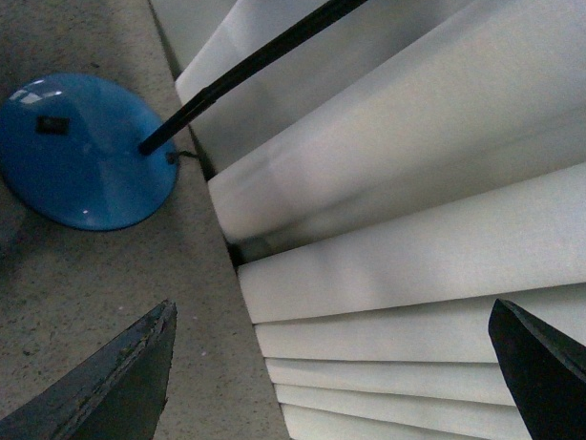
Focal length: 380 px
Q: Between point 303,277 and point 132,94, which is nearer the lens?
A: Looking at point 132,94 and point 303,277, what sits nearer the lens is point 303,277.
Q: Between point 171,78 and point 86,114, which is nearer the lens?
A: Looking at point 86,114 and point 171,78, what sits nearer the lens is point 86,114.
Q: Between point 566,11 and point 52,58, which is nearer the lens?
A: Looking at point 52,58 and point 566,11, what sits nearer the lens is point 566,11.
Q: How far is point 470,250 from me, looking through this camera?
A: The scene depth at point 470,250 is 8.1 inches.
